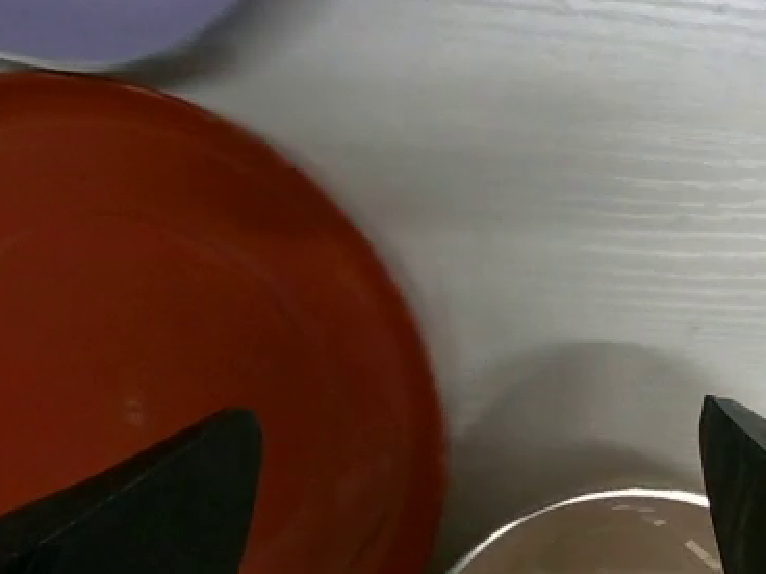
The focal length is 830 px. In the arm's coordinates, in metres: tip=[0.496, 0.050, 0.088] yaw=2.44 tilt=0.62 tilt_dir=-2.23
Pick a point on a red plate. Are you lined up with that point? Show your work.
Red plate: pixel (84, 267)
Where the gripper would land, going straight down: (495, 333)
Gap right in the picture ≈ -0.102 m
Gap up in the picture ≈ 0.019 m
Picture right, in the arm's axes = (cos(yaw), sin(yaw)) = (cos(2.44), sin(2.44)) = (-0.764, 0.645)
Picture up, in the arm's axes = (-sin(yaw), cos(yaw)) = (-0.645, -0.764)
Move = gap right × picture right + gap up × picture up = -0.102 × (-0.764, 0.645) + 0.019 × (-0.645, -0.764) = (0.066, -0.080) m
New position = tip + move = (0.496, 0.050) + (0.066, -0.080) = (0.562, -0.030) m
Distance to move = √(0.066² + (-0.080)²) = 0.104 m
Lined up (within 0.02 m)? 0.104 ≥ 0.02, so no
